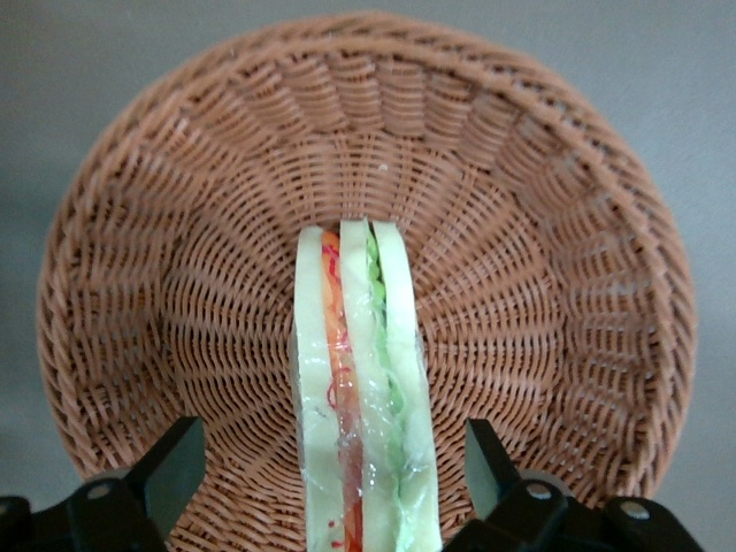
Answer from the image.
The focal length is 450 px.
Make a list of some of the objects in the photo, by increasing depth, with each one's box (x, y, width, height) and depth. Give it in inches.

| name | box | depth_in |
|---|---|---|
| wrapped sandwich | [292, 221, 150, 331] | 7.3 |
| brown wicker basket | [38, 14, 657, 537] | 8.9 |

